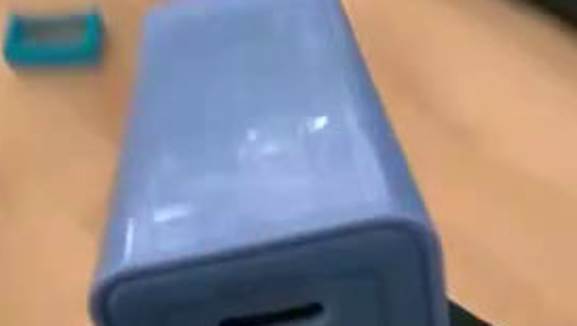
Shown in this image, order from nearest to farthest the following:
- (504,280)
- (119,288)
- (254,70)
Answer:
1. (119,288)
2. (254,70)
3. (504,280)

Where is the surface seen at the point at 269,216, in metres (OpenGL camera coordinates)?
(-0.002, -0.004, -0.056)

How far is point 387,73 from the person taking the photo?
0.429 meters

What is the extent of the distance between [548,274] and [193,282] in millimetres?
336

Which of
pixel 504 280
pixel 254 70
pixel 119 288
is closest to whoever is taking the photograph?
pixel 119 288

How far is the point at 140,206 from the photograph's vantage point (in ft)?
0.196

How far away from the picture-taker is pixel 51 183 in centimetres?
40.7

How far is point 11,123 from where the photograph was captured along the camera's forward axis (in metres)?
0.432

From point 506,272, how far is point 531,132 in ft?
0.288

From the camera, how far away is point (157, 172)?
63mm

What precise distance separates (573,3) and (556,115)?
0.079 meters

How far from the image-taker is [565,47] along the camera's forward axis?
428 millimetres

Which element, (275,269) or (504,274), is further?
(504,274)

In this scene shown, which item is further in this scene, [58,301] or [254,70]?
[58,301]

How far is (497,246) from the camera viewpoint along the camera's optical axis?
367mm

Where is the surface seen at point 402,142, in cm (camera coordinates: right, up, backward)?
(6.5, 1.1, -40.3)

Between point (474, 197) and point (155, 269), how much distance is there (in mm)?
347

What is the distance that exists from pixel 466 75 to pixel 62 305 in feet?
0.890

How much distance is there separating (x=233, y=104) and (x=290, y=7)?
0.025m

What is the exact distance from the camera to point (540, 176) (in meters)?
0.385

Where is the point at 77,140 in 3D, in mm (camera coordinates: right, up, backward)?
(-133, 14, -421)

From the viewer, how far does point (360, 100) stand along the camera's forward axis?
0.069m
